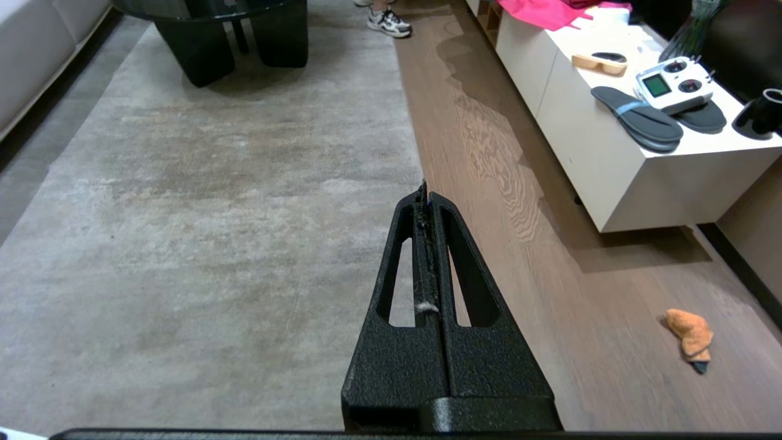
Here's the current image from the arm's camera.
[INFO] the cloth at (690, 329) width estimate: 81 mm
